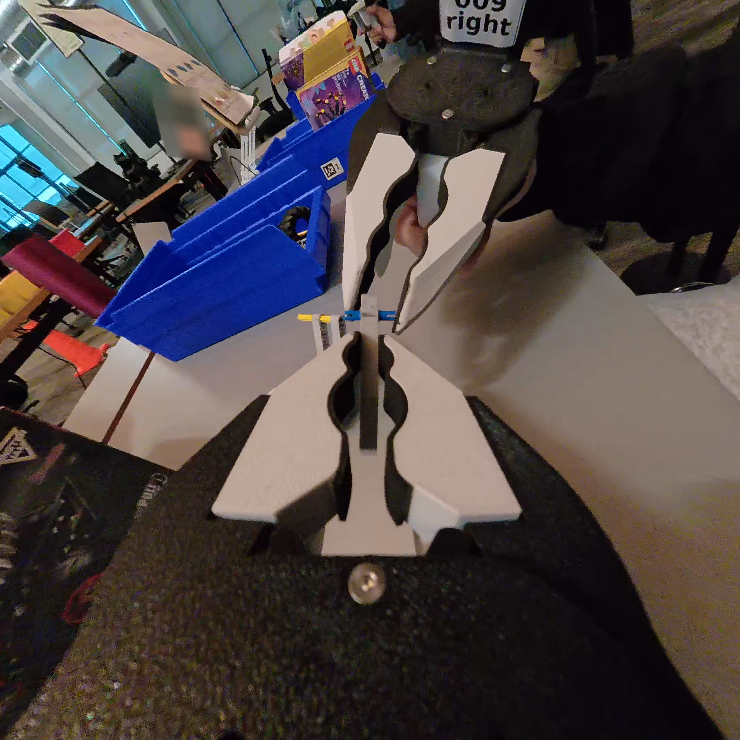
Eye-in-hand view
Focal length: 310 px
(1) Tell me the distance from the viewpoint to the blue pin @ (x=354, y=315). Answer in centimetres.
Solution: 14.6 centimetres
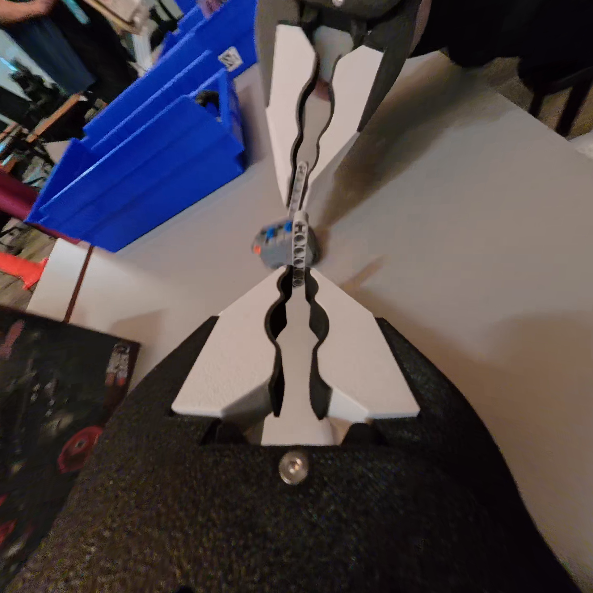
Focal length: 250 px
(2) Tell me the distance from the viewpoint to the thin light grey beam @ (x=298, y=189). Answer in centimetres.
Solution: 18.6 centimetres
